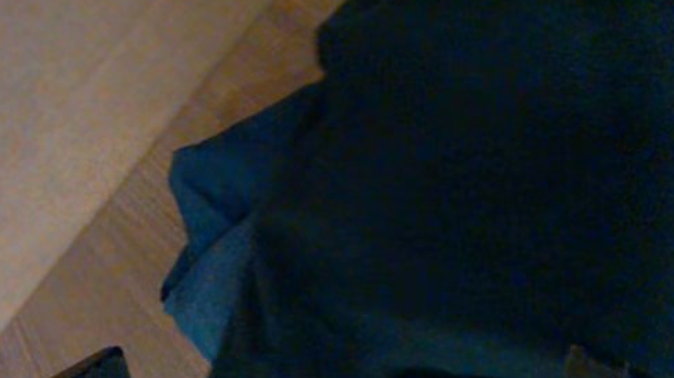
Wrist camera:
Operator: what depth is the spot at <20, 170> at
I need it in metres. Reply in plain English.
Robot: In camera coordinates, the spot at <20, 170> has a depth of 0.280 m.
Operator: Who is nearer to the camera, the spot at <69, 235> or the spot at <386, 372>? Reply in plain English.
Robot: Of the spot at <69, 235> and the spot at <386, 372>, nearest the camera position is the spot at <386, 372>.
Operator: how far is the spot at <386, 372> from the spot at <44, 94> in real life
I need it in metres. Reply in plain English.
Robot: The spot at <44, 94> and the spot at <386, 372> are 0.249 m apart.
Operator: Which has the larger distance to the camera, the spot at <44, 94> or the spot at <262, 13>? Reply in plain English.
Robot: Checking the spot at <44, 94> against the spot at <262, 13>, the farther from the camera turns out to be the spot at <262, 13>.
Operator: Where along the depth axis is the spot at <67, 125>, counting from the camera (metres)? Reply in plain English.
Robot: The spot at <67, 125> sits 0.288 m from the camera.
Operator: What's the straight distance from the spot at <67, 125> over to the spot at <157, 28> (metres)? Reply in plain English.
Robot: The distance of the spot at <67, 125> from the spot at <157, 28> is about 0.085 m.
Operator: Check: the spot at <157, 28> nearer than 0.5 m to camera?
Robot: yes
